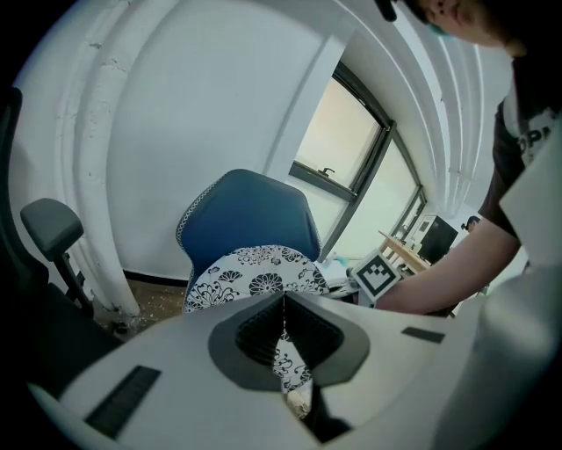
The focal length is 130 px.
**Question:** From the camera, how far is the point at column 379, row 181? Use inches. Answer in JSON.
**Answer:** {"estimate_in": 49.3}

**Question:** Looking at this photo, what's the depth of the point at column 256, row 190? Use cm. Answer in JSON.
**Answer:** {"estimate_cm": 39.1}

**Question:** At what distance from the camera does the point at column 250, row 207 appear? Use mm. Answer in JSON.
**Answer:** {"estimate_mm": 388}

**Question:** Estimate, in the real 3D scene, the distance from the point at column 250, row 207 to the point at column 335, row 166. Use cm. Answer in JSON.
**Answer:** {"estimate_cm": 95.3}

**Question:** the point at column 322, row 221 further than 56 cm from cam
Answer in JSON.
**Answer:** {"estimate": true}

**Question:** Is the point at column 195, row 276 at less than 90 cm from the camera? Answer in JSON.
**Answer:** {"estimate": true}

